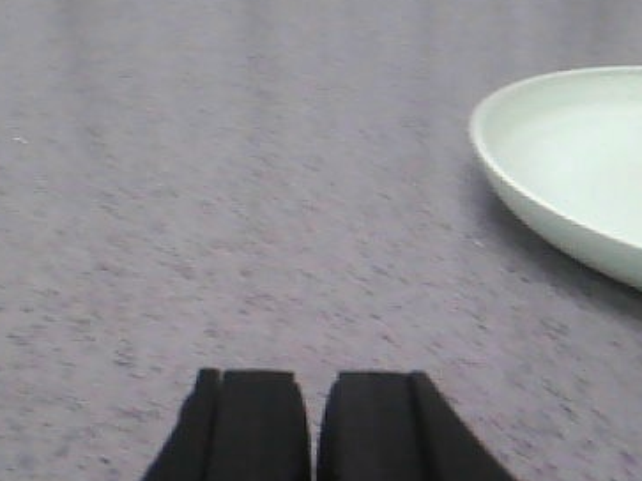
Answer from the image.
Compute the depth of point <283, 453> in camera coordinates.
A: 193 mm
B: 95 mm
B
Point <85, 375> — depth?
A: 348 mm
B: 502 mm
C: 725 mm
D: 241 mm
D
Let me check the distance from point <207, 409> to point <85, 375>.
A: 148 mm
B: 302 mm
C: 72 mm
D: 617 mm
A
